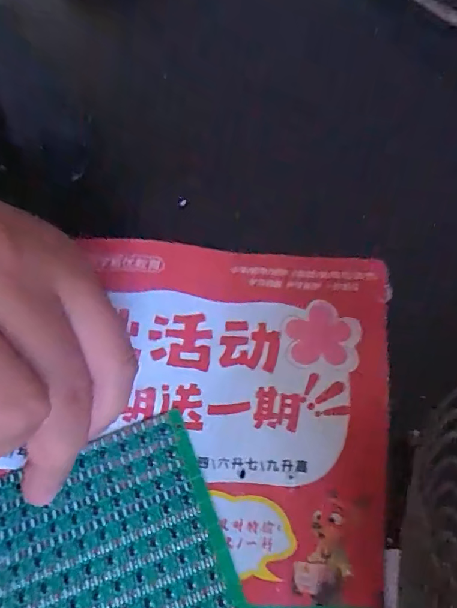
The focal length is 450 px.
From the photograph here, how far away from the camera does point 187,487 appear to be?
0.18 metres

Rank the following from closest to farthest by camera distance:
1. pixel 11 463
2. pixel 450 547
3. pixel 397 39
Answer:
pixel 450 547 < pixel 11 463 < pixel 397 39

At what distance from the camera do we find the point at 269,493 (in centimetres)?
16.9

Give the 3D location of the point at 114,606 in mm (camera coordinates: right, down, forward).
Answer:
(-43, 113, 159)

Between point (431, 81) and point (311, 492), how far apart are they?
0.812 feet

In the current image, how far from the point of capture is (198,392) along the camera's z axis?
7.65 inches

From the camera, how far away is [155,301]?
210 mm

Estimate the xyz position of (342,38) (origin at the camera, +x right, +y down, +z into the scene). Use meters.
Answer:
(0.070, -0.150, 0.298)

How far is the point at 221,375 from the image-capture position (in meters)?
0.20

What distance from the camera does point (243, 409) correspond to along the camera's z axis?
0.19 m

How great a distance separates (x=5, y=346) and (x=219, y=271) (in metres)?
0.10

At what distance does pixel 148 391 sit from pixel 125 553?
6.5 cm

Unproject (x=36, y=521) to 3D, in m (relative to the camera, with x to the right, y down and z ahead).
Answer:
(-0.074, 0.086, 0.178)

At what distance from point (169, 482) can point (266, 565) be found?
0.167 feet

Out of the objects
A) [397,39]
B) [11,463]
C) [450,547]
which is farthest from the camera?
[397,39]

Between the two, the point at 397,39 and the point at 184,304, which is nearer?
the point at 184,304

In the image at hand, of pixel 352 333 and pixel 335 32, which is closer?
pixel 352 333

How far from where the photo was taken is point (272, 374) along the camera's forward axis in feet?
0.63

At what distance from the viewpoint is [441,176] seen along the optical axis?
32.6 centimetres

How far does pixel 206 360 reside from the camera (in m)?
0.20

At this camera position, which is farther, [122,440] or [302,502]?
[122,440]

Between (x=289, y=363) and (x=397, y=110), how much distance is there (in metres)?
0.21
